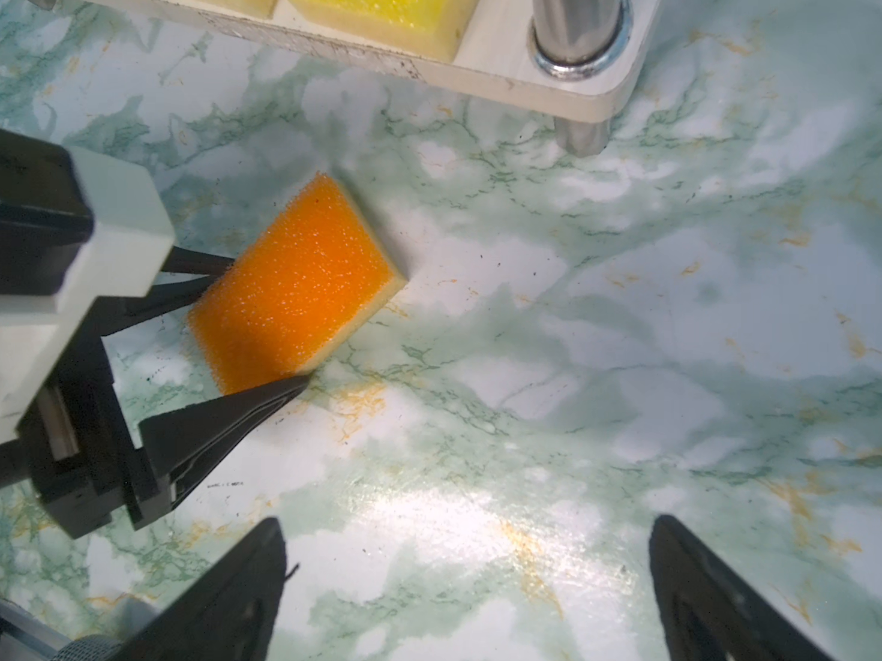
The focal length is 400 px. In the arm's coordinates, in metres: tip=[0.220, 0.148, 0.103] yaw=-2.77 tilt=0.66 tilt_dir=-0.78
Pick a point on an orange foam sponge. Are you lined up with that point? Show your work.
Orange foam sponge: at (315, 277)
Going straight down, the gripper lands at: (524, 452)
Gap right in the picture ≈ -0.100 m
Gap up in the picture ≈ 0.079 m
Picture right, in the arm's axes = (cos(yaw), sin(yaw)) = (cos(-2.77), sin(-2.77)) = (-0.932, -0.363)
Picture up, in the arm's axes = (-sin(yaw), cos(yaw)) = (0.363, -0.932)
Move = gap right × picture right + gap up × picture up = -0.100 × (-0.932, -0.363) + 0.079 × (0.363, -0.932) = (0.122, -0.037) m
New position = tip + move = (0.220, 0.148) + (0.122, -0.037) = (0.342, 0.111) m
Distance to move = √(0.122² + (-0.037)²) = 0.127 m
Lined up (within 0.02 m)? 0.127 ≥ 0.02, so no
